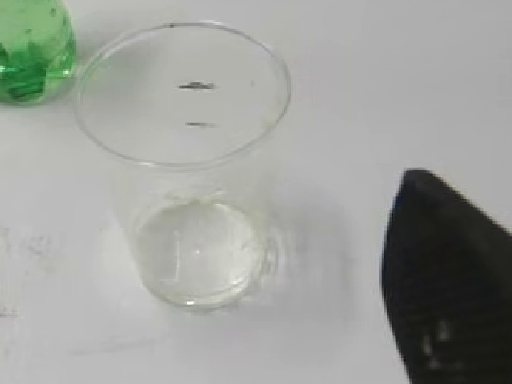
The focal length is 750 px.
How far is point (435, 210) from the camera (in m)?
0.10
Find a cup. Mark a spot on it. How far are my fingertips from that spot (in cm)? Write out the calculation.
Where the fingertips would meet: pixel (192, 239), depth ≈ 12.1 cm
Cup: pixel (181, 101), depth ≈ 29.9 cm
Forward = object depth − fingertip depth = 29.9 − 12.1 = 17.8 cm
Right of the fingertips ≈ -0.6 cm
Down from the fingertips ≈ -1.8 cm
Distance = √(forward² + right² + down²) = √(17.8² + (-0.6)² + (-1.8)²) = 17.9 cm
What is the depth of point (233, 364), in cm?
27.4
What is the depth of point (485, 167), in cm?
33.7
